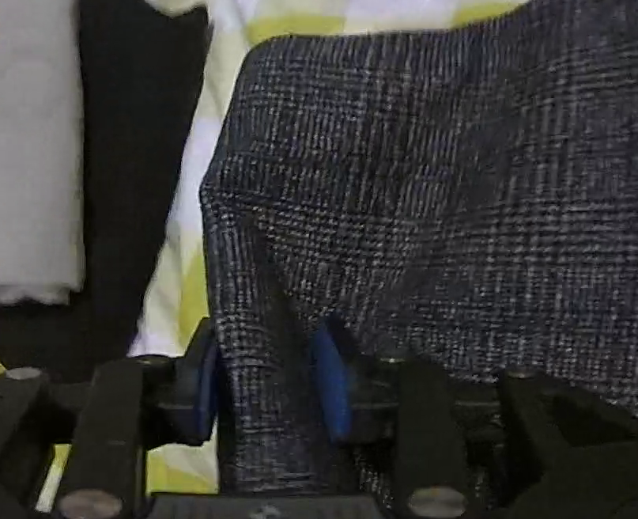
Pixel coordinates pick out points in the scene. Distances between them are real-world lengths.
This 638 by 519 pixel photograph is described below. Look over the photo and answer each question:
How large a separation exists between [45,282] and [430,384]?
232mm

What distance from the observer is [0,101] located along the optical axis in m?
0.30

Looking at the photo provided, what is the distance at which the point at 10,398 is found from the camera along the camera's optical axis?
0.256 ft

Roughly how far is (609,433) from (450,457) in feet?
0.09

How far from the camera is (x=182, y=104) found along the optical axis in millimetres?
298

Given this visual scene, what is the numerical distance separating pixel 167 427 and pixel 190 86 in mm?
242

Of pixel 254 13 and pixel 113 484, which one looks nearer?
pixel 113 484

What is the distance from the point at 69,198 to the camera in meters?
0.28

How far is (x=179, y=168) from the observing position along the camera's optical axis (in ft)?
0.98

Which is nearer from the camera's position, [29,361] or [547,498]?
[547,498]

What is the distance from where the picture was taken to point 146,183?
0.29 metres

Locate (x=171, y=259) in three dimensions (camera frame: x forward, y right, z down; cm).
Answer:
(29.1, -7.4, 0.1)

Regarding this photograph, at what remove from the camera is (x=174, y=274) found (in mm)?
288

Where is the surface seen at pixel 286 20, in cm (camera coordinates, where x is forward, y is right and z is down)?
(27.1, -1.5, -11.6)

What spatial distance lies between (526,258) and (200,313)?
6.31 inches

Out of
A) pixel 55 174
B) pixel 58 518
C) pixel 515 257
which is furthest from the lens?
pixel 55 174

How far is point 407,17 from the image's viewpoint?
23.5 cm
